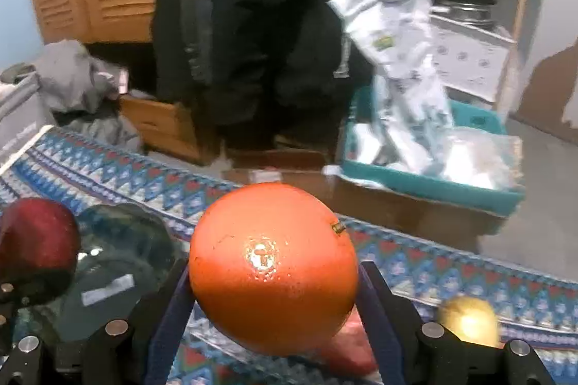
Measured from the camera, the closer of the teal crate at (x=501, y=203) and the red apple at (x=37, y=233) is the red apple.
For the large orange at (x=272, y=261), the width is 6 cm.
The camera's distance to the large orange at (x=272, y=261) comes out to 10 cm.
